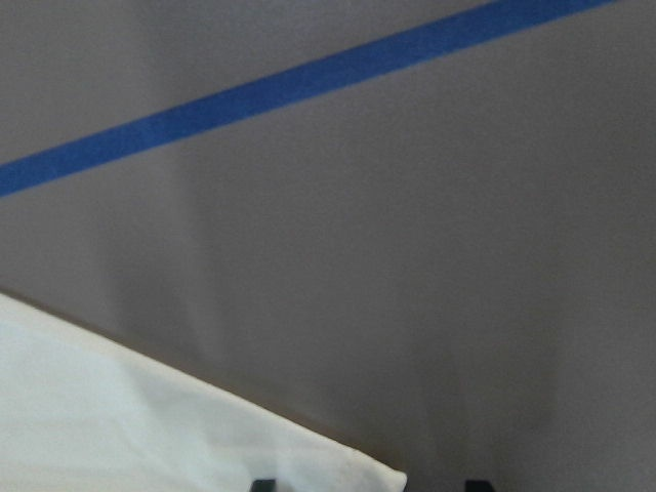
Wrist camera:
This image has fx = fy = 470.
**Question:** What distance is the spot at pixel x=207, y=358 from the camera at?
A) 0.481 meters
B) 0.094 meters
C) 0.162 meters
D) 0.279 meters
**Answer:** C)

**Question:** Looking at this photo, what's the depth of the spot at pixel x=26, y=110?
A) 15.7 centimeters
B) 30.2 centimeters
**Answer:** A)

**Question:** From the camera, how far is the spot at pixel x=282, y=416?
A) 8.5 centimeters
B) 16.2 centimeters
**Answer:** B)

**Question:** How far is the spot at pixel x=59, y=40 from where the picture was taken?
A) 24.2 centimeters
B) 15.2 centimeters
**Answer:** B)

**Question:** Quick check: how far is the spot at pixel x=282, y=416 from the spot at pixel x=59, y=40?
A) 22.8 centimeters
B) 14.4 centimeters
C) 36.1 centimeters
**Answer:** B)

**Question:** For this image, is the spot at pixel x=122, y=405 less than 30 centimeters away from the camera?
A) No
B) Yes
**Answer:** B)

